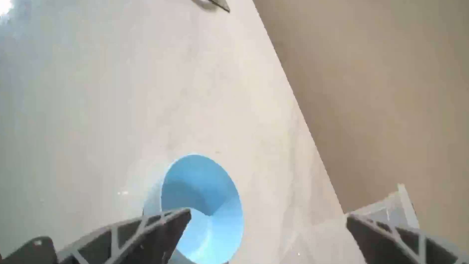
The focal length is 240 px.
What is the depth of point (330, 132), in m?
1.083
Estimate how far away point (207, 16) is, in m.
0.520
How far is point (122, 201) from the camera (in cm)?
21.8
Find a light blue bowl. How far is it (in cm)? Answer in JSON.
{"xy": [197, 184], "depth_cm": 29.7}
